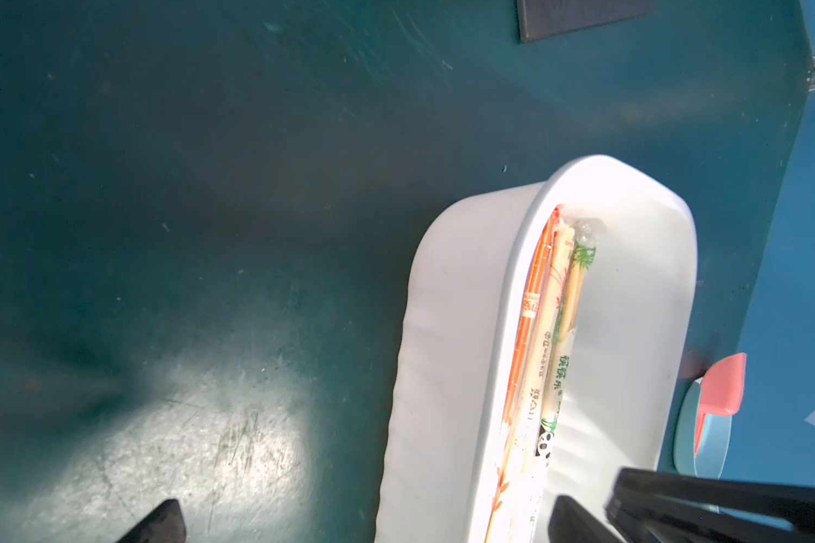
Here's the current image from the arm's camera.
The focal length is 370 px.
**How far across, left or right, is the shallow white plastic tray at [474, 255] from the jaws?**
For the shallow white plastic tray at [474, 255]: 1.4 inches to the right.

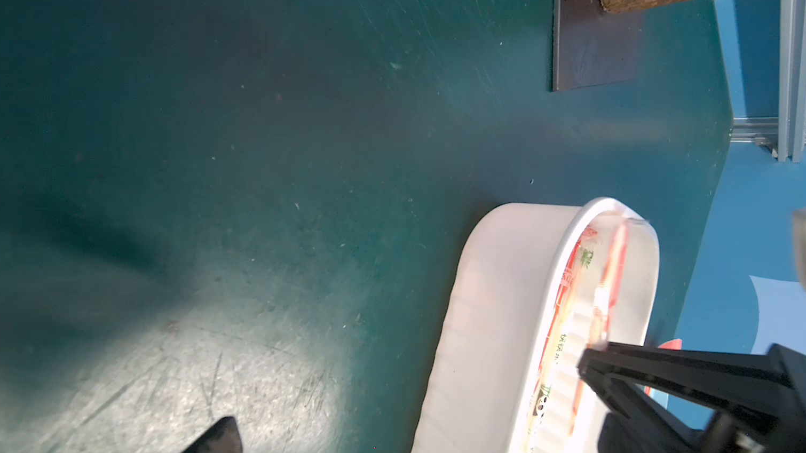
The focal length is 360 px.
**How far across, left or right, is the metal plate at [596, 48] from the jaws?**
For the metal plate at [596, 48]: 5.0 inches to the right.

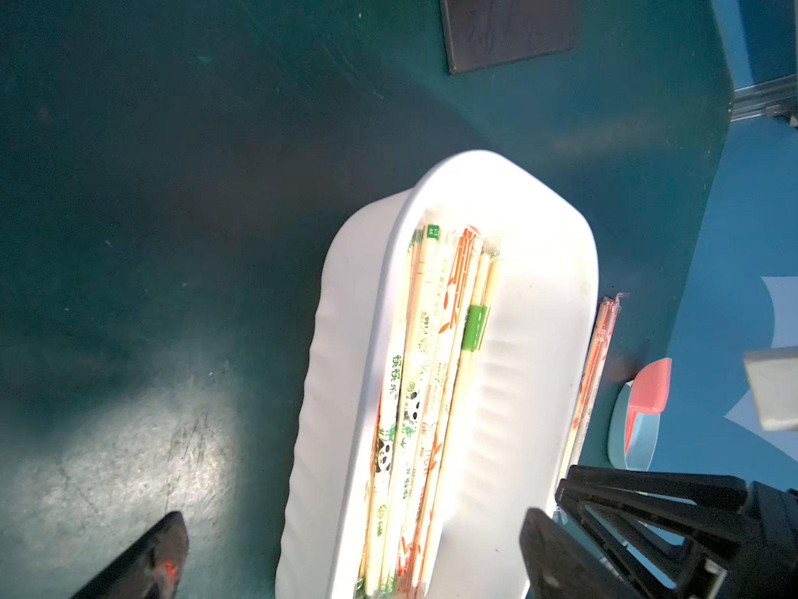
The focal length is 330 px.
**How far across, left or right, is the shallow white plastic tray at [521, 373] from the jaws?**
For the shallow white plastic tray at [521, 373]: 4.4 inches to the right.

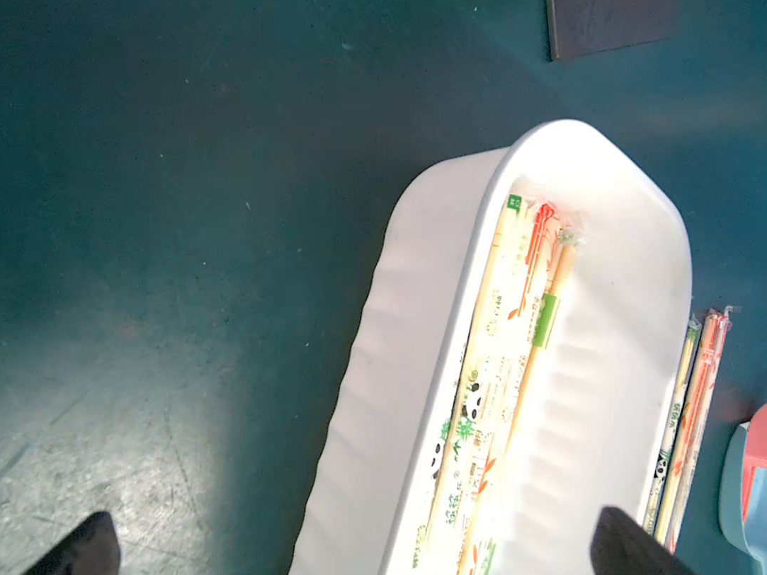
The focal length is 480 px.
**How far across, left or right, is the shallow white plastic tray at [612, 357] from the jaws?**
For the shallow white plastic tray at [612, 357]: 5.1 inches to the right.

